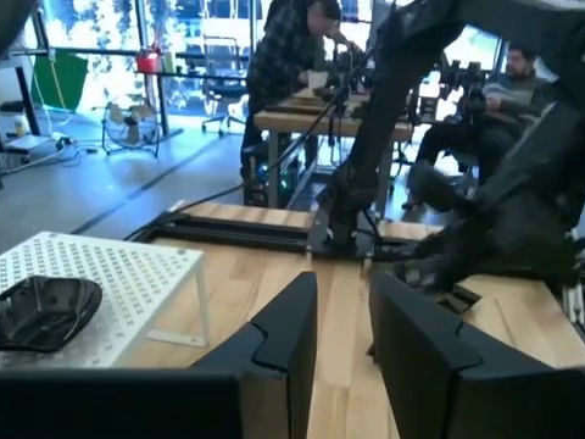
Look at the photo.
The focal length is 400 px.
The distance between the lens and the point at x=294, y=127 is 76.5 in.
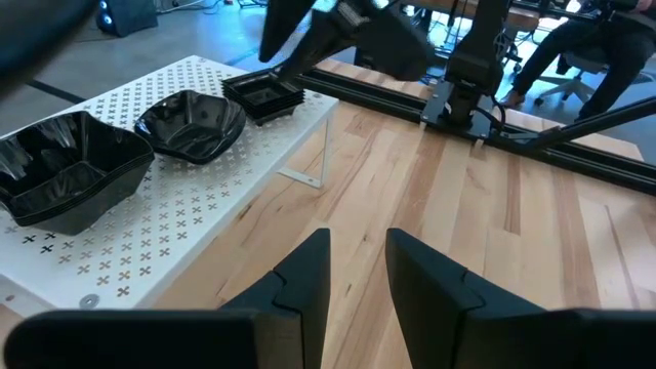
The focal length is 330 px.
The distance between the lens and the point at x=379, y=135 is 23.7 in.
